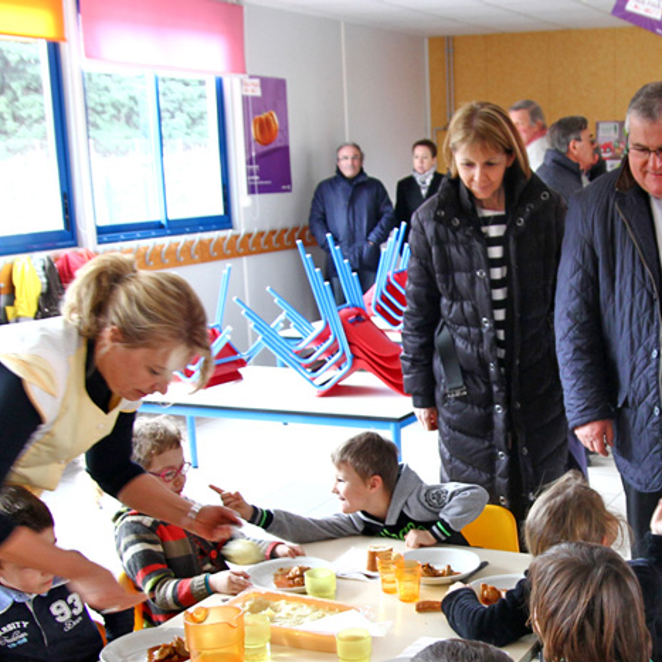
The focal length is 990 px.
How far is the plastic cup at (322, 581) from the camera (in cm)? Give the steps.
Endpoints: (304, 583), (336, 583)
Actual size ≈ 6.7 cm
Size in the image = 336 - 304 = 32 px
Distance = focal length · actual size / size in the image = 990 · 6.7 / 32 = 207.3 cm
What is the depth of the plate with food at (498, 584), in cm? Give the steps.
Endpoints: (471, 588), (523, 576)
Actual size ≈ 11.2 cm
Size in the image = √((523 - 471)² + (588 - 576)²) = 53 px
Distance = focal length · actual size / size in the image = 990 · 11.2 / 53 = 209.2 cm
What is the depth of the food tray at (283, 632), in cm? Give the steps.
Endpoints: (241, 593), (354, 609)
Actual size ≈ 21.7 cm
Size in the image = √((354 - 241)² + (609 - 593)²) = 114 px
Distance = focal length · actual size / size in the image = 990 · 21.7 / 114 = 188.4 cm
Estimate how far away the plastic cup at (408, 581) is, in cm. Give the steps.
Endpoints: (409, 560), (405, 603)
Actual size ≈ 8.9 cm
Size in the image = √((409 - 405)² + (603 - 560)²) = 43 px
Distance = focal length · actual size / size in the image = 990 · 8.9 / 43 = 204.9 cm
